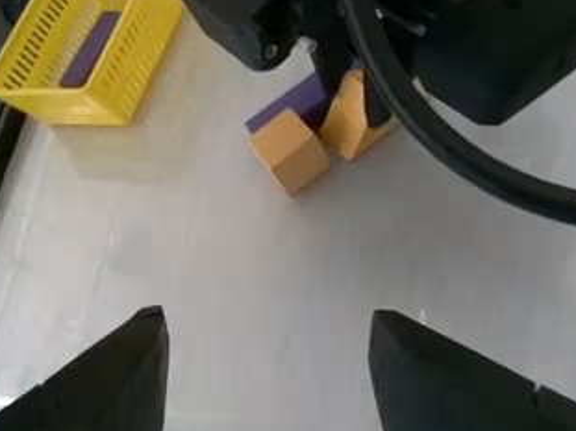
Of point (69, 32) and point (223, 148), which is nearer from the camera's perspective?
point (223, 148)

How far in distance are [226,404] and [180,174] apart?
15.3cm

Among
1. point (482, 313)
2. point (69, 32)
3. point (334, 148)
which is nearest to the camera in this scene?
point (482, 313)

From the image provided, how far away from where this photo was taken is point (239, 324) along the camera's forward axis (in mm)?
313

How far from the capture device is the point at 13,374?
1.148 ft

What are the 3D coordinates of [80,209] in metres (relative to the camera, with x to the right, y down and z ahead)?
(-0.142, -0.004, 0.397)

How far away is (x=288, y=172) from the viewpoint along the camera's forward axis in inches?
12.93

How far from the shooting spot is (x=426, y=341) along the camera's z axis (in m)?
0.09

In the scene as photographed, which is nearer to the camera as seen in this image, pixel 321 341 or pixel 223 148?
pixel 321 341

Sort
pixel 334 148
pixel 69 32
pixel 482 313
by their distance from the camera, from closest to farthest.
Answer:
pixel 482 313 → pixel 334 148 → pixel 69 32

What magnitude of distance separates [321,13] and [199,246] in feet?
0.56

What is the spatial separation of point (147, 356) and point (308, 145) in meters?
0.25

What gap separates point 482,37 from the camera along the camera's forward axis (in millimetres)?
205

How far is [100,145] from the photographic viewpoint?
0.42 meters

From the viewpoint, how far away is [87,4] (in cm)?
48.2

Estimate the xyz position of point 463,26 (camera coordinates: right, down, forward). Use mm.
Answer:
(58, -63, 209)

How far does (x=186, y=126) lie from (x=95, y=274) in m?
0.12

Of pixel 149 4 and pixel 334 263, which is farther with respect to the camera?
pixel 149 4

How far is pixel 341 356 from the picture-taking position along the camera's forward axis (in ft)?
0.94

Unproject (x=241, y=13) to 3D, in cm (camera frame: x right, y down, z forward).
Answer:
(-1.6, -6.6, 19.8)

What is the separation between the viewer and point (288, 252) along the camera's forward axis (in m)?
0.33

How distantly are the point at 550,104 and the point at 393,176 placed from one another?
0.271ft

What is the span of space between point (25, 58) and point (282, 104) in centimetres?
22.4
